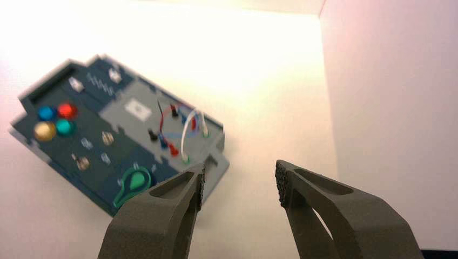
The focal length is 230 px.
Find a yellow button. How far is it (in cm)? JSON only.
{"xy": [44, 131], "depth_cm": 38.7}
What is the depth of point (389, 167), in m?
0.34
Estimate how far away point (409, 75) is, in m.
0.31
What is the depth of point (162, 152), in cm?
38.6
